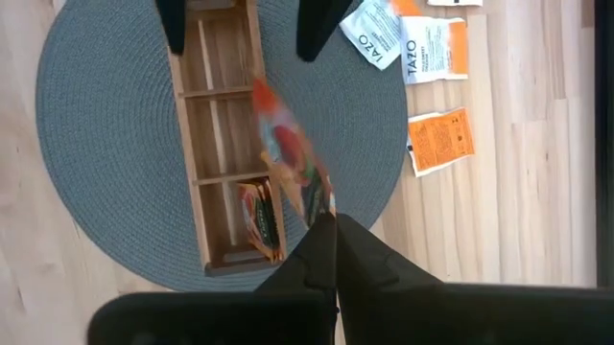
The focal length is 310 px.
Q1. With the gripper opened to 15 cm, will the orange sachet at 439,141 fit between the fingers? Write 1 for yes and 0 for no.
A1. 1

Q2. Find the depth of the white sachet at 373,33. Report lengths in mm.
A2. About 319 mm

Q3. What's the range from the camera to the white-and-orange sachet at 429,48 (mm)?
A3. About 325 mm

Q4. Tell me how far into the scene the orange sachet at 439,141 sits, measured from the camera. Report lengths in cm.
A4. About 34.3 cm

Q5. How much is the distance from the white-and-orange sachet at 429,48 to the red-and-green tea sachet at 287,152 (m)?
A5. About 0.270 m

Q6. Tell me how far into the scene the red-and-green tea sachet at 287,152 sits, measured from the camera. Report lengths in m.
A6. About 0.130 m

